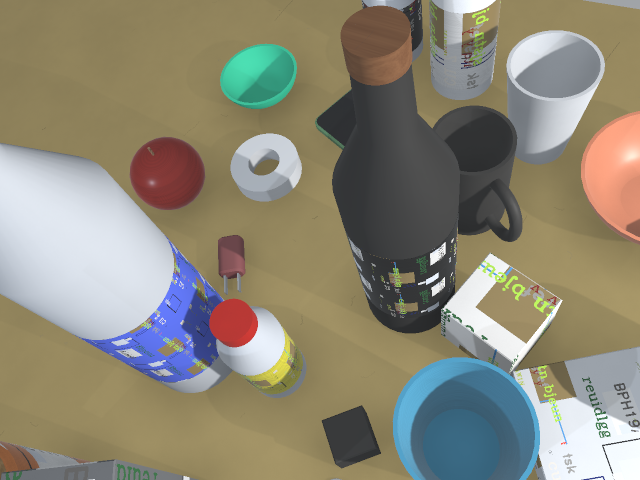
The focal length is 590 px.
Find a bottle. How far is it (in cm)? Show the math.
Location: (395, 180)
Opposite edges: (335, 167), (459, 172)
Span in pixels = √((459 - 335)² + (172 - 167)²) = 124 px
Physical span ≈ 7.1 cm
Depth = focal length · physical span / span in pixels = 590 · 7.1 / 124 = 33.8 cm
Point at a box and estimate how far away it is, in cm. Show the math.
Location: (498, 314)
Opposite edges: (461, 286), (535, 343)
Span in pixels = √((535 - 461)² + (343 - 286)²) = 93 px
Physical span ≈ 6.6 cm
Depth = focal length · physical span / span in pixels = 590 · 6.6 / 93 = 41.9 cm
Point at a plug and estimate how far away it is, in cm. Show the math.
Location: (231, 259)
Opposite edges: (218, 265), (244, 265)
Span in pixels = 244 - 218 = 26 px
Physical span ≈ 2.4 cm
Depth = focal length · physical span / span in pixels = 590 · 2.4 / 26 = 54.5 cm
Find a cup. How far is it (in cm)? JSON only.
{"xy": [465, 423], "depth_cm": 45.5}
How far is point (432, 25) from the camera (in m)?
0.536
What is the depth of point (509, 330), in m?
0.422
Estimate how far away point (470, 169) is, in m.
0.546
